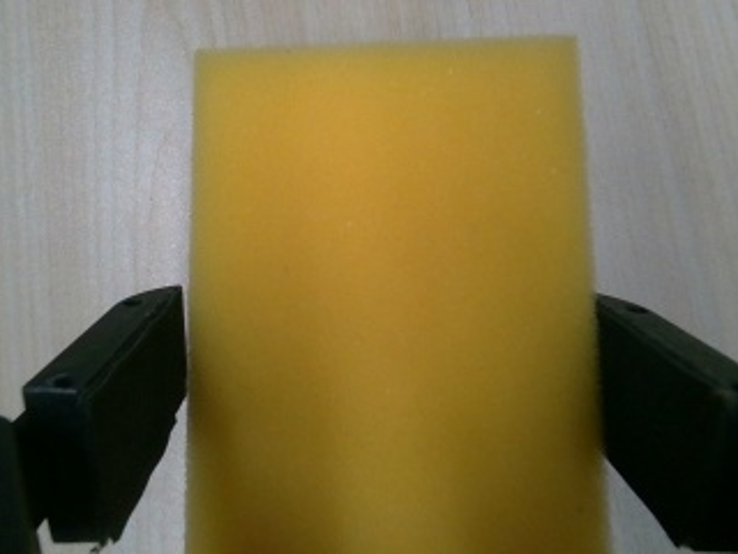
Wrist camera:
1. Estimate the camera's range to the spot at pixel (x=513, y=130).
7.8 cm
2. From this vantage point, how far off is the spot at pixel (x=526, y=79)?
7.9 cm
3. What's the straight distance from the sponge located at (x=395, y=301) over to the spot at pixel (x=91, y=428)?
4.4 cm
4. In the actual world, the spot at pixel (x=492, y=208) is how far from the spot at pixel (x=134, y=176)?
9.1 cm
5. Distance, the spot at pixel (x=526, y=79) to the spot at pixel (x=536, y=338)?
4.0 cm
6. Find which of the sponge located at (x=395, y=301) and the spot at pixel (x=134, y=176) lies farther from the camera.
the spot at pixel (x=134, y=176)
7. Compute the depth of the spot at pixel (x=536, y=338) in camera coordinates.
7.6 cm
